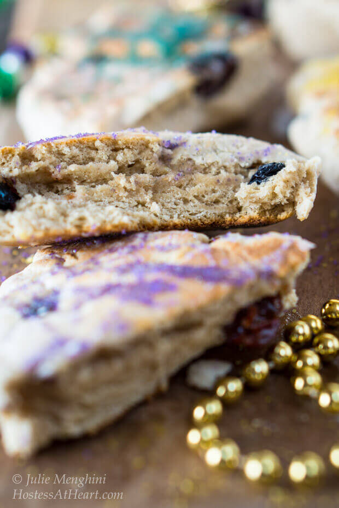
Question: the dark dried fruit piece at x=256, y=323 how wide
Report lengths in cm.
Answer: 1.0 centimetres

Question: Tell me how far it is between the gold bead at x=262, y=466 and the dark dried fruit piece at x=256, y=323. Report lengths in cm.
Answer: 3.2 centimetres

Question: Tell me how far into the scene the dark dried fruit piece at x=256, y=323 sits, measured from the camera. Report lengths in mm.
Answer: 152 millimetres

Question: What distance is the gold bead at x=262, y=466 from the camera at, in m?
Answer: 0.133 metres

